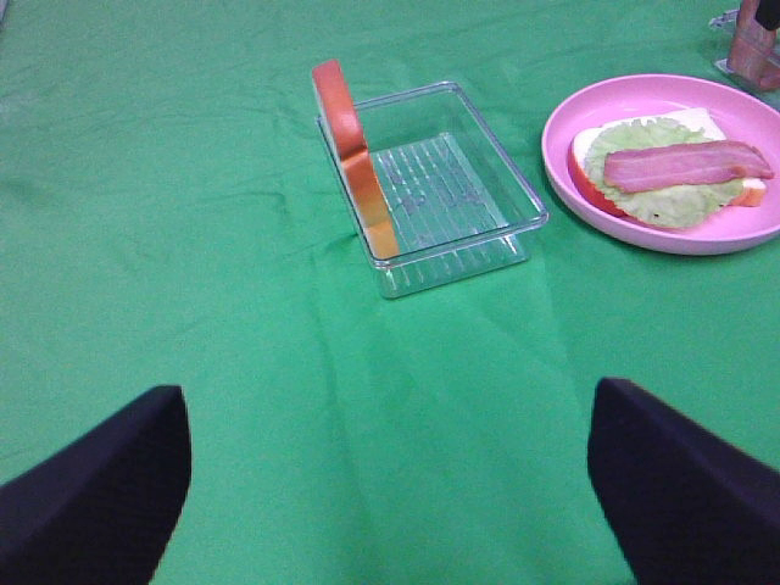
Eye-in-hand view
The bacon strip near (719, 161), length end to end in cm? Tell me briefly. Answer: Judging from the image, the bacon strip near (719, 161) is about 13.0 centimeters long.
